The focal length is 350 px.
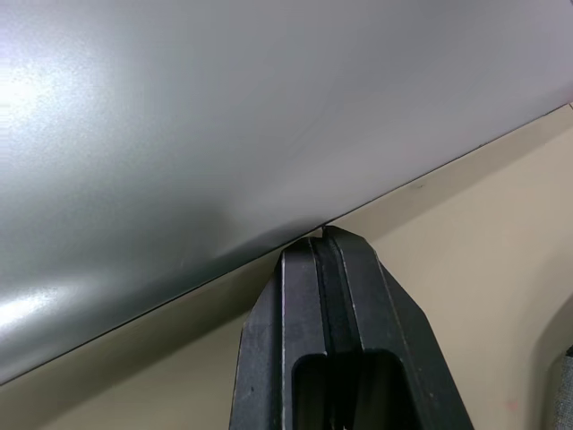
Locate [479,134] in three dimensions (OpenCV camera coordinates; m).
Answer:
(0.061, -0.025, 0.111)

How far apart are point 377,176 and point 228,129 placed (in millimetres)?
40

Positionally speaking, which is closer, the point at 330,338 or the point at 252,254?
the point at 330,338

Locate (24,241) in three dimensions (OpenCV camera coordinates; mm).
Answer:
(-52, 6, 69)

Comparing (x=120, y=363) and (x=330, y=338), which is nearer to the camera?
(x=330, y=338)

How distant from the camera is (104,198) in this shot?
0.07 meters

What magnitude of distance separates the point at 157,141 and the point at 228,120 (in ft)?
0.05

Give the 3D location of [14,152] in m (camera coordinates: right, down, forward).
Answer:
(-0.053, -0.012, 0.068)

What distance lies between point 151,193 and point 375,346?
0.05 meters

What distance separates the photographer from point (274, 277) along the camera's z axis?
73 mm

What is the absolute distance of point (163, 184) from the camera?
76 mm

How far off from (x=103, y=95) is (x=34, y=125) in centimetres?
1.5

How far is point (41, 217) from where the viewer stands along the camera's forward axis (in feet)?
0.23

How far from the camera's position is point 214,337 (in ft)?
0.29

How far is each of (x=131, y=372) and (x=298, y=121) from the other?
7.3 centimetres

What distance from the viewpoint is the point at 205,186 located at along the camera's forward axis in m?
0.08

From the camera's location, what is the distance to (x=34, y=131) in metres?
0.07

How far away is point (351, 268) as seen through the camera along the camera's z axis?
7.4 centimetres

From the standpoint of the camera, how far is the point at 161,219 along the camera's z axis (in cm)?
7.6

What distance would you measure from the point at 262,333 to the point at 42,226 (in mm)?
49
